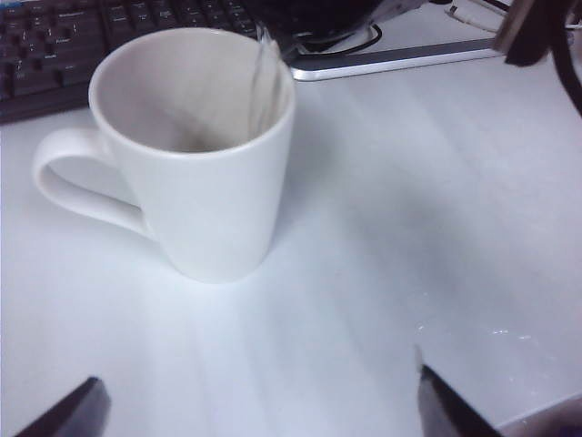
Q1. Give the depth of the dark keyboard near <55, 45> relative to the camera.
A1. 13.0in

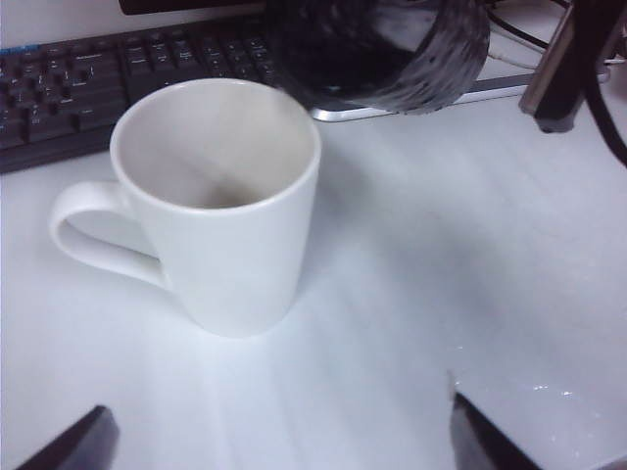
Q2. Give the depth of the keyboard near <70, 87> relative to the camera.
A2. 13.7in

